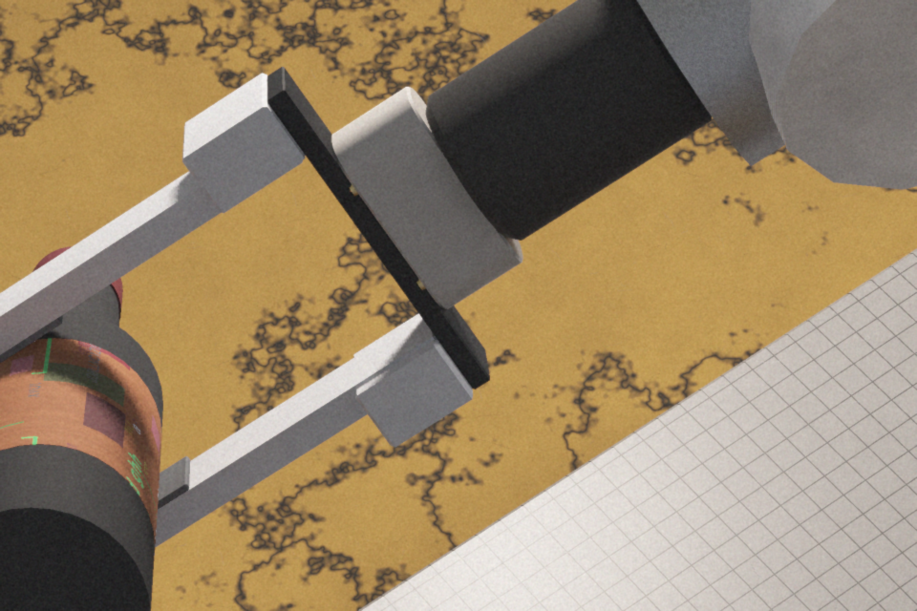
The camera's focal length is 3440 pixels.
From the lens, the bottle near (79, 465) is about 898 mm away.
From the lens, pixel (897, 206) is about 2364 mm away.
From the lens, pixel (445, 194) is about 954 mm away.
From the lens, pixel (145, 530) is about 903 mm away.
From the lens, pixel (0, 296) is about 978 mm away.
